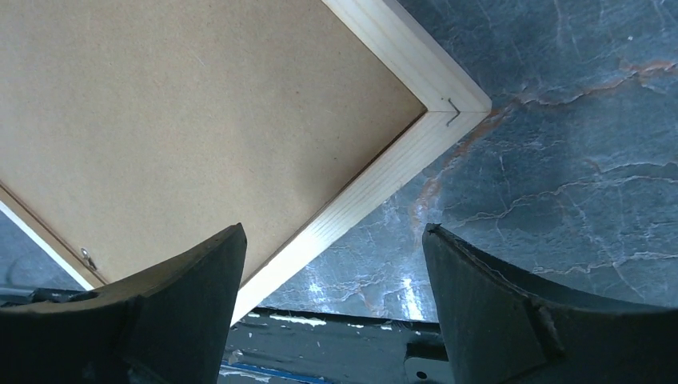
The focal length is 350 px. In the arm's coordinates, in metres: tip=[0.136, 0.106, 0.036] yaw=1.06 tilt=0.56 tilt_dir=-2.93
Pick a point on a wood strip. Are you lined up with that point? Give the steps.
Wood strip: pixel (377, 19)
Where the gripper would land: (342, 220)
Gap right in the picture ≈ 0.010 m
Gap up in the picture ≈ 0.082 m
Picture right, in the arm's axes = (cos(yaw), sin(yaw)) = (cos(1.06), sin(1.06)) = (0.489, 0.872)
Picture up, in the arm's axes = (-sin(yaw), cos(yaw)) = (-0.872, 0.489)
Move = gap right × picture right + gap up × picture up = 0.010 × (0.489, 0.872) + 0.082 × (-0.872, 0.489) = (-0.067, 0.049) m
New position = tip + move = (0.136, 0.106) + (-0.067, 0.049) = (0.069, 0.155) m
Length of the move = √((-0.067)² + 0.049²) = 0.083 m
Lined up (within 0.02 m)? 0.083 ≥ 0.02, so no
